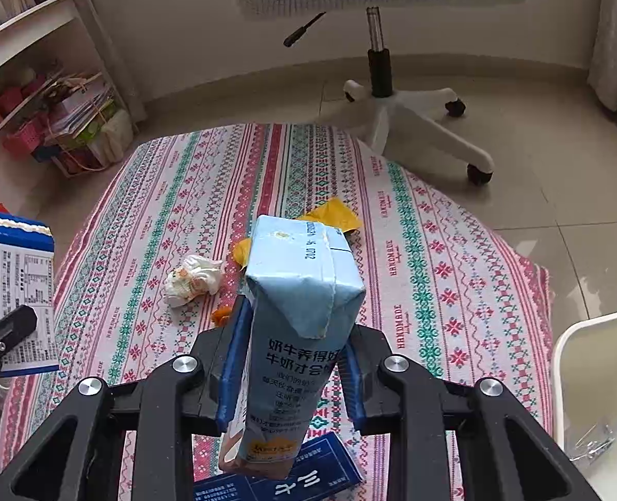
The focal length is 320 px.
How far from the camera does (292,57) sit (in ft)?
3.423

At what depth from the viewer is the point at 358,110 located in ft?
2.282

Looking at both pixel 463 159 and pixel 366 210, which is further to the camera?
pixel 463 159

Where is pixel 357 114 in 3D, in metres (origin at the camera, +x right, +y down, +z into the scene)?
(0.117, -0.318, 0.698)

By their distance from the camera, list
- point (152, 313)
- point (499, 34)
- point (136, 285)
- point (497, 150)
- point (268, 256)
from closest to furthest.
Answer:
point (268, 256) → point (152, 313) → point (136, 285) → point (497, 150) → point (499, 34)

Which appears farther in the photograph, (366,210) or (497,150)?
(497,150)

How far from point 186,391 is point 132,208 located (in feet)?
1.465

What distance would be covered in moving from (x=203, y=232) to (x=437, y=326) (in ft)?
0.907

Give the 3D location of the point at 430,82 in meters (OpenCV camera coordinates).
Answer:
(0.458, -0.608, 0.992)

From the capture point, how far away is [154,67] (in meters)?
1.051

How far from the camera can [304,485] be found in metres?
0.156

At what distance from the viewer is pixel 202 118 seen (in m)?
1.116

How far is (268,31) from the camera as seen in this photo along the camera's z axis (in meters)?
0.957

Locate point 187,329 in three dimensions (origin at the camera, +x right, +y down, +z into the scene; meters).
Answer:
(-0.122, 0.082, 0.301)

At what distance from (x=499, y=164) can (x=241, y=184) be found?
2.193 feet

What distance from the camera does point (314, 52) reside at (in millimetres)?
1025

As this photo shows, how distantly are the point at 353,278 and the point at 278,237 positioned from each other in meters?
0.029

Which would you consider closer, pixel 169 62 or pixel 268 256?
pixel 268 256

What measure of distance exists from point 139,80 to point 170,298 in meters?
1.259

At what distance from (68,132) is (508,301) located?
129.6 cm

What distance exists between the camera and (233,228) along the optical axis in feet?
1.201

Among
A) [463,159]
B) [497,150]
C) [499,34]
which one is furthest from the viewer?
[499,34]

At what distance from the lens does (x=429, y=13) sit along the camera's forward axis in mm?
834
